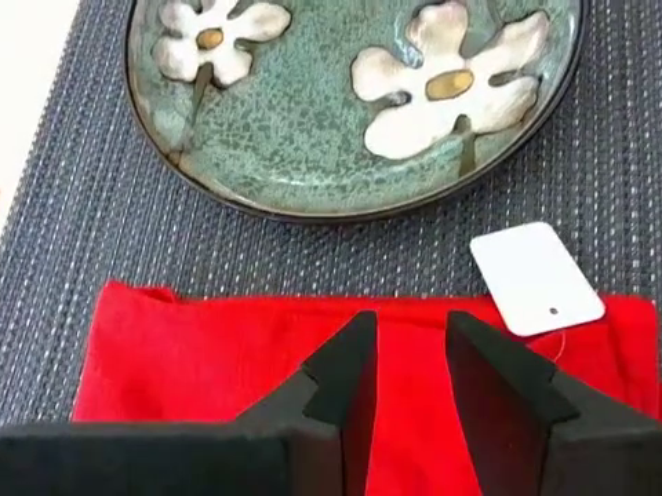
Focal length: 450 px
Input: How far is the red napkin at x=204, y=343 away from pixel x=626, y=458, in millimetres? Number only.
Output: 162
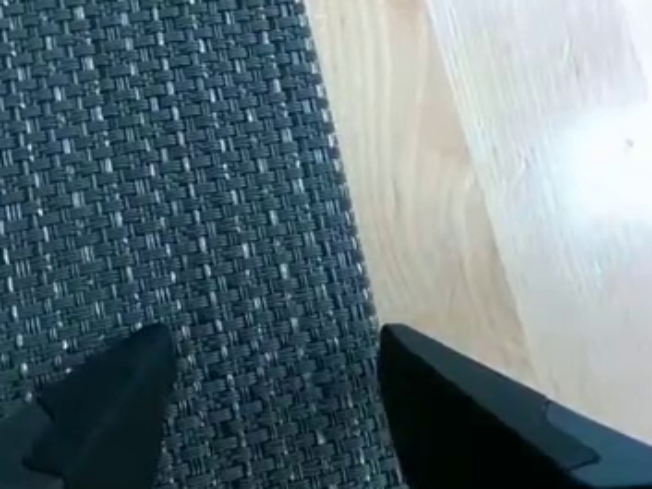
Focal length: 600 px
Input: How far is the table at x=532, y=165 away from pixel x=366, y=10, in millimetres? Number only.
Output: 50
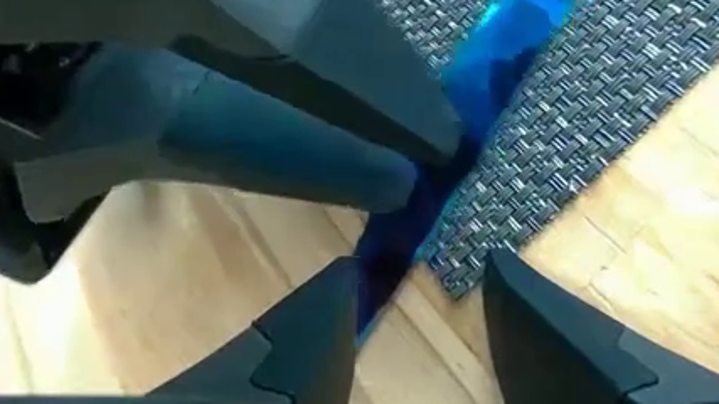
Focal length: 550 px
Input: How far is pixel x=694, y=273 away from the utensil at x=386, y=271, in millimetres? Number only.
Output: 61
